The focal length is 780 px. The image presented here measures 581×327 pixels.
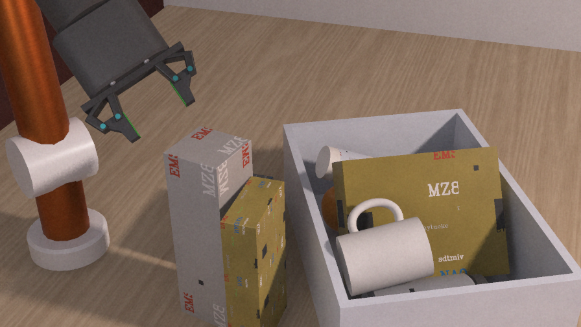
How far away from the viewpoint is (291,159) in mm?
1027

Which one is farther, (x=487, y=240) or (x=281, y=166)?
(x=281, y=166)

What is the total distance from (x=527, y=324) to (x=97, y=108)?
493 millimetres

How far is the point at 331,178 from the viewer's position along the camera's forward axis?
1039 millimetres

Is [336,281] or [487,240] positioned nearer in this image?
[336,281]

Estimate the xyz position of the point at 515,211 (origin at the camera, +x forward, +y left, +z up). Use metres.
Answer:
(0.936, -0.271, -0.058)

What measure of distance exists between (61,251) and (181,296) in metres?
0.180

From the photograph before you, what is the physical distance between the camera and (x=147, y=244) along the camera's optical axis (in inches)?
41.32

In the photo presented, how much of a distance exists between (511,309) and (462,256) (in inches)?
5.09

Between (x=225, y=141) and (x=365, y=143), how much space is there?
32.5 cm

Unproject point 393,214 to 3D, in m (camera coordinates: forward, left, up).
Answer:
(0.914, -0.121, -0.060)

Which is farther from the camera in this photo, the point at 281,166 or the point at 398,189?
the point at 281,166

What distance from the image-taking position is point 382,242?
827 millimetres

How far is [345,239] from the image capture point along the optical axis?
838 millimetres

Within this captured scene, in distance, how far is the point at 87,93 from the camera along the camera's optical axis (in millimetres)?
660

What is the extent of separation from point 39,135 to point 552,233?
1.983ft

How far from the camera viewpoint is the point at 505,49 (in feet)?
5.205

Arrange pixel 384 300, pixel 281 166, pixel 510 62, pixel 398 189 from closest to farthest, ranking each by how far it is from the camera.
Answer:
pixel 384 300 → pixel 398 189 → pixel 281 166 → pixel 510 62

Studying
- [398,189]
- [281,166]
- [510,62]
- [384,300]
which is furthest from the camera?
[510,62]

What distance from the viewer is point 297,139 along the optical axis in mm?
1086

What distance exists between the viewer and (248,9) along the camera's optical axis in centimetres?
177.1

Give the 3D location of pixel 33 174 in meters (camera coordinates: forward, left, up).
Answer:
(0.919, 0.305, -0.013)

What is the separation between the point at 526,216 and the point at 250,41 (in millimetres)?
878
